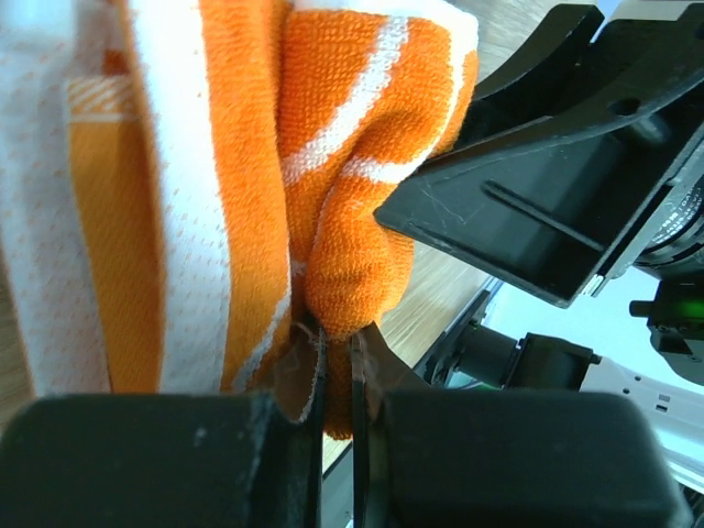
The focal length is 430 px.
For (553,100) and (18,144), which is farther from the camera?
(553,100)

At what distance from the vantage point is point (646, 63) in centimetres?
13.4

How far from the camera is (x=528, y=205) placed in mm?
142

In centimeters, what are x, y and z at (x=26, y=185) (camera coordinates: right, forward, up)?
(-6.4, 8.4, 1.6)

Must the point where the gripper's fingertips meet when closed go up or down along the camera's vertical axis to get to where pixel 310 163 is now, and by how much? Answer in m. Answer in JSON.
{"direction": "up", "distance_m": 0.046}

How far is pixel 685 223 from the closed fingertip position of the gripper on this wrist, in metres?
0.149

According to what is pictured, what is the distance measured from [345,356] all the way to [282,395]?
0.156ft

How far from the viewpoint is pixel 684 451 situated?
37.9 cm

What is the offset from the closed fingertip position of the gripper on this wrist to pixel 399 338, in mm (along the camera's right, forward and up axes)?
(39, 177, -36)

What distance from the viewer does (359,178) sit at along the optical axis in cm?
12.0

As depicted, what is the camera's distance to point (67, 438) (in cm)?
3.2

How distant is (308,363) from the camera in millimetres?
95

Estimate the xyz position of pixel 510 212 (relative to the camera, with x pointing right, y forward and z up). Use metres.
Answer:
(0.052, 0.142, 0.018)

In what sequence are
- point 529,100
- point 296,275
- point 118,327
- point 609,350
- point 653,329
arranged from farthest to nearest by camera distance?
point 609,350 → point 653,329 → point 529,100 → point 296,275 → point 118,327

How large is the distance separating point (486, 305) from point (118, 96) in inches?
22.91

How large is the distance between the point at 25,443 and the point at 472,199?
0.412ft

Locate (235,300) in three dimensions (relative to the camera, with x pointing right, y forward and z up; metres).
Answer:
(-0.029, 0.109, -0.009)

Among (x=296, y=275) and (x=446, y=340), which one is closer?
(x=296, y=275)

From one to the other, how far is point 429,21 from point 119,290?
0.099m

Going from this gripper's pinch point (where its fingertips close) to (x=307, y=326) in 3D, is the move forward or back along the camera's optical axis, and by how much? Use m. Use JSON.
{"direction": "back", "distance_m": 0.025}

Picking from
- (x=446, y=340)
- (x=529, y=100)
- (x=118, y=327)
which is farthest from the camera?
(x=446, y=340)

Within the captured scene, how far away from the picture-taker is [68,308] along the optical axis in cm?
9.8

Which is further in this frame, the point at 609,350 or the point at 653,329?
the point at 609,350

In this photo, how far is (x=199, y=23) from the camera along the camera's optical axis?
9.1cm

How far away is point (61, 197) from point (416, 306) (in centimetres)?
27.2

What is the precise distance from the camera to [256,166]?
106 mm

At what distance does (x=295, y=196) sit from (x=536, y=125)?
7.9 centimetres
